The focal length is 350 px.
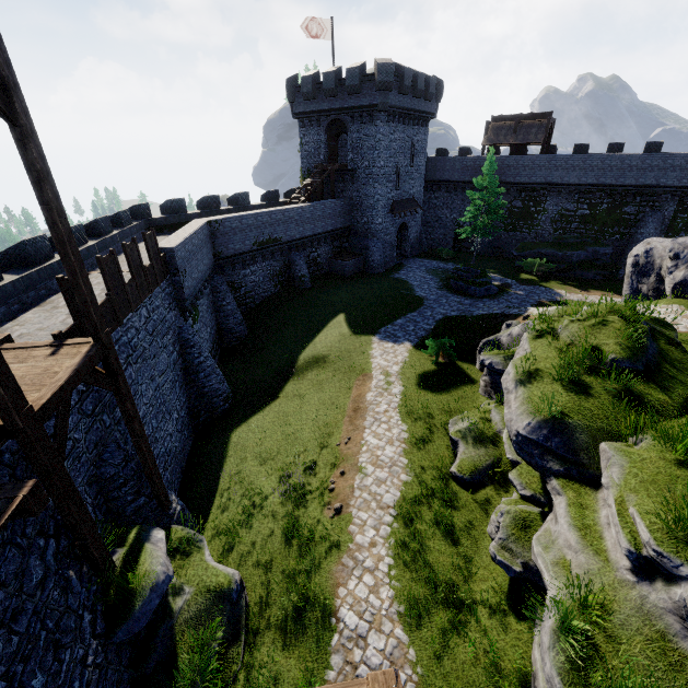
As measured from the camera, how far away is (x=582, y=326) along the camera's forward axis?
11147 millimetres

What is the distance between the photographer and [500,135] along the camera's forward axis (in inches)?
1482

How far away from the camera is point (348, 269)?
1346 inches

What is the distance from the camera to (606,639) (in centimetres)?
551

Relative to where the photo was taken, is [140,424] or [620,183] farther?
[620,183]

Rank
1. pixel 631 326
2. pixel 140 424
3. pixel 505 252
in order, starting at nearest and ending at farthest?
pixel 140 424, pixel 631 326, pixel 505 252

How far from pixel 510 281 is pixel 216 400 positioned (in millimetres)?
26708

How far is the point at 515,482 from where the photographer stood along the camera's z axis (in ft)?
33.9

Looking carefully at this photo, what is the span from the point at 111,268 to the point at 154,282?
3.45 meters

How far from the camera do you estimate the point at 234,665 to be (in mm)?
8487

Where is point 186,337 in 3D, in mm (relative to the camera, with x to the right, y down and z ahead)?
(-7739, -332, 17174)

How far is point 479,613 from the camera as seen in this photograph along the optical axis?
851 cm

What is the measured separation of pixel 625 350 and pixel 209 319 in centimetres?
2160

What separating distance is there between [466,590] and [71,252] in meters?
12.0

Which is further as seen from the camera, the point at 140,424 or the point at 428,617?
the point at 140,424

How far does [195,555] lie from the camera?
33.3 ft

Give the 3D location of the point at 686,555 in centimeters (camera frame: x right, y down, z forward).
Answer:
(524, 323, 537)

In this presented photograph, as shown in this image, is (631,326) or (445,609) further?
(631,326)

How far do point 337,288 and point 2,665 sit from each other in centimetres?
2839

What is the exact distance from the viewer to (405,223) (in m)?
38.7

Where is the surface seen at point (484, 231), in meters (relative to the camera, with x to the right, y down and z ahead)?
(14.27, -11.51, 35.73)

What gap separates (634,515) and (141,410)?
45.7ft

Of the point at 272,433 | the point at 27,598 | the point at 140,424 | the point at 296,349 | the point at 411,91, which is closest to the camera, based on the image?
the point at 27,598
